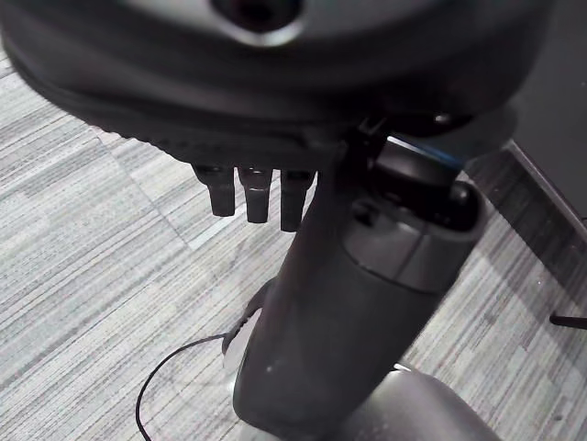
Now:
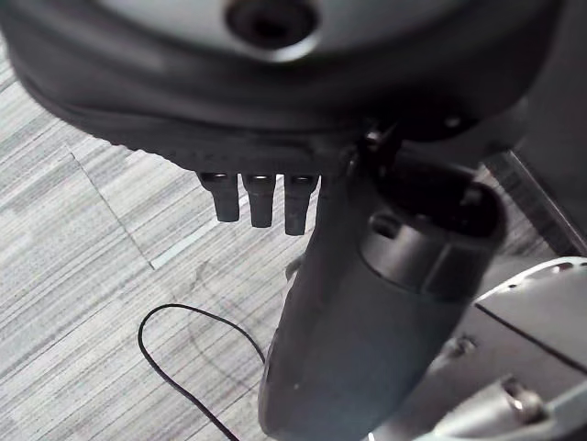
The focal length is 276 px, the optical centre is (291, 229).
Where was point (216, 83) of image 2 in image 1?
on the gripper
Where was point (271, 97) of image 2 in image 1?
on the gripper
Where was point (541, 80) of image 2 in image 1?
on the gripper
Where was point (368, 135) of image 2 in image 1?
on the gripper
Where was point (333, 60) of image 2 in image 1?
on the gripper
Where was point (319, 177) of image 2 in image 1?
on the gripper
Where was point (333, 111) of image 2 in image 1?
on the gripper
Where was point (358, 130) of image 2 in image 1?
on the gripper
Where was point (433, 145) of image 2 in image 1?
on the gripper
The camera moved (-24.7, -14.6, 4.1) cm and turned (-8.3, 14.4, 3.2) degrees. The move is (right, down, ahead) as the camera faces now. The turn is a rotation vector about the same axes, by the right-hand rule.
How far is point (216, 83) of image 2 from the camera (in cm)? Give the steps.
Same point in image 1: it moves with the camera, so can't triangulate
Depth ≈ 4.7 cm
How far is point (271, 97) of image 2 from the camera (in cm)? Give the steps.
Same point in image 1: it moves with the camera, so can't triangulate
Depth ≈ 4.9 cm
